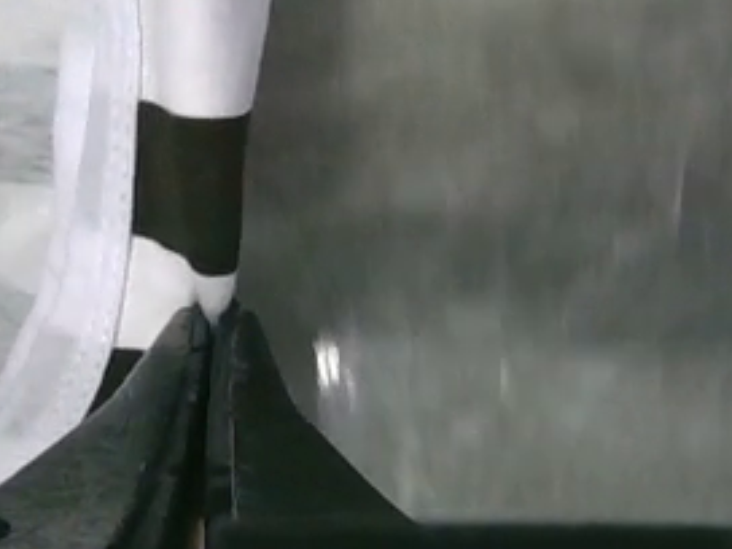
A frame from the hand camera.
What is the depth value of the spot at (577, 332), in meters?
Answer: Approximately 0.171 meters.
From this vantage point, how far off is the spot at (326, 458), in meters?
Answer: 0.093 meters.
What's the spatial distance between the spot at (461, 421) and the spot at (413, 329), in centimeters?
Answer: Just about 1.8 centimeters.
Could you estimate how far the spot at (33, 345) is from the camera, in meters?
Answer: Close to 0.178 meters.
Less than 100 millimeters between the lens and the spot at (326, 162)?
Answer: No.
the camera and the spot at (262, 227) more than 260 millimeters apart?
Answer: No.
